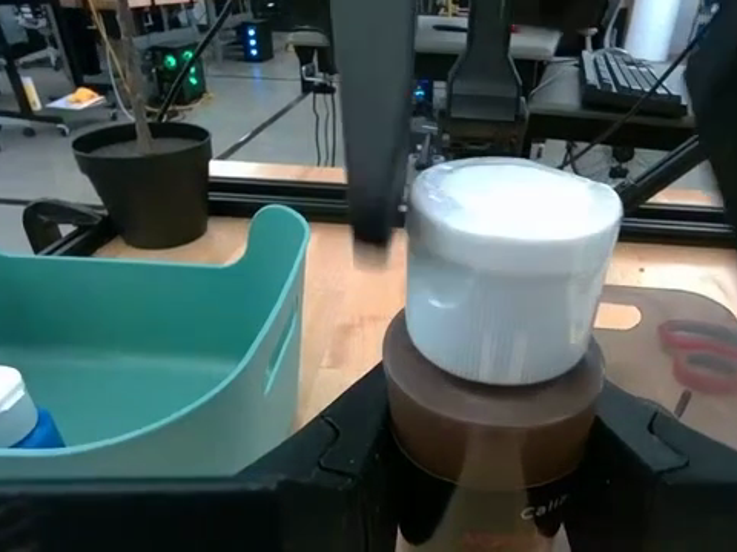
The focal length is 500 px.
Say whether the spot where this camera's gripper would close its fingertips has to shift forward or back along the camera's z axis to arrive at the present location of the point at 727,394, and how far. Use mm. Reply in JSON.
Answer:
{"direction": "forward", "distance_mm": 149}

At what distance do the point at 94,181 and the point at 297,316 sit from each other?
0.308 metres

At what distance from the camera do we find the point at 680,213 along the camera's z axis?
531mm

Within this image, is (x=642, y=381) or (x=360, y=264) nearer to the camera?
(x=642, y=381)

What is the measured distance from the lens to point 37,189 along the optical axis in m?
2.854

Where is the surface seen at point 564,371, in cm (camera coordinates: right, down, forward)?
(2.8, 1.4, 6.8)

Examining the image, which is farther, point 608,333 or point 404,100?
point 608,333

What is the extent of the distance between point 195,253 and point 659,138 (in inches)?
26.72

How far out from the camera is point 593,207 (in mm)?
63

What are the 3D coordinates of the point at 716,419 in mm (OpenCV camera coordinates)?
(200, 83, 264)

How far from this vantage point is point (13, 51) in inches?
138.30

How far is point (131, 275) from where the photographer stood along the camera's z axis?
335 mm

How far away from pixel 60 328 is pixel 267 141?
10.979ft

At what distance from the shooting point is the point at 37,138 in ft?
11.760

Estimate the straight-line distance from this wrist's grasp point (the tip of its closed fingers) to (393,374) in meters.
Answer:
0.040

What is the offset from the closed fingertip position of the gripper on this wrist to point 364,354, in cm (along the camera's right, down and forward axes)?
(-2.3, 3.8, 25.8)

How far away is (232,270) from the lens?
32.5 centimetres

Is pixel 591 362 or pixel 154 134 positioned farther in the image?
pixel 154 134

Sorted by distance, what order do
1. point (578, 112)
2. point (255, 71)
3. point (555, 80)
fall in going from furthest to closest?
point (255, 71)
point (555, 80)
point (578, 112)

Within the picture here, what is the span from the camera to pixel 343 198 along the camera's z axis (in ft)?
1.925

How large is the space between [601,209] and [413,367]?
3.4 centimetres

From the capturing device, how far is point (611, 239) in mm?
61

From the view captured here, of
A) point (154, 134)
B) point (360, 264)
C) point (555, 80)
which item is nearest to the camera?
point (360, 264)

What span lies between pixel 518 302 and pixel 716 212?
1.988 ft

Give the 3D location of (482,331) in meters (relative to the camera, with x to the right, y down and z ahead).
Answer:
(0.015, 0.007, 0.064)

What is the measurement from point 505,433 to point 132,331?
34.0cm

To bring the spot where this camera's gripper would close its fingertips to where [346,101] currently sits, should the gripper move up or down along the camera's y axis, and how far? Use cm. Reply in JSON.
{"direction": "up", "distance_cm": 4.2}
